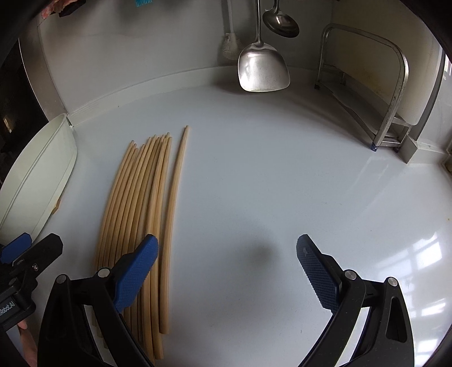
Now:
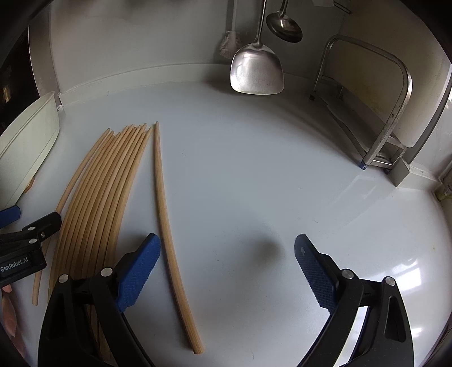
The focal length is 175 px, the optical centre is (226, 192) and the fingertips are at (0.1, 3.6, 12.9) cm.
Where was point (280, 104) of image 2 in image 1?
[288, 98]
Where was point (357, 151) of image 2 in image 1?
[366, 134]
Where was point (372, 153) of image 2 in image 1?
[380, 135]
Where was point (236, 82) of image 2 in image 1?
[245, 82]
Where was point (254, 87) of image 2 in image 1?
[263, 85]
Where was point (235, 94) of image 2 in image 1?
[245, 93]
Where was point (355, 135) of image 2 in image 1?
[363, 119]
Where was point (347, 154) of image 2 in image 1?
[357, 138]
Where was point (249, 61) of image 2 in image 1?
[254, 61]
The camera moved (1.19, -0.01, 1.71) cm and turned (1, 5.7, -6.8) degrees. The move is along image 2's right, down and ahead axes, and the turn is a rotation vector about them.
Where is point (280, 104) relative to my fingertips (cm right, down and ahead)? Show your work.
In image 1: (288, 98)
Lens distortion: too large to triangulate
Estimated depth ≈ 27.0 cm
Right of the camera ≈ 9.4 cm
Down from the camera ≈ -15.4 cm
From the fingertips = (right, down, depth) − fingertips = (9.4, -15.4, 27.0) − (0.1, 3.6, 12.9) = (9.3, -19.0, 14.1) cm
Between the fingers? no
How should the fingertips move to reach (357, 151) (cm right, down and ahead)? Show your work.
In image 1: (366, 134)
Lens distortion: too large to triangulate
Estimated depth ≈ 21.7 cm
Right of the camera ≈ 21.0 cm
Down from the camera ≈ -6.6 cm
From the fingertips = (right, down, depth) − fingertips = (21.0, -6.6, 21.7) − (0.1, 3.6, 12.9) = (20.9, -10.2, 8.8) cm
Between the fingers? no
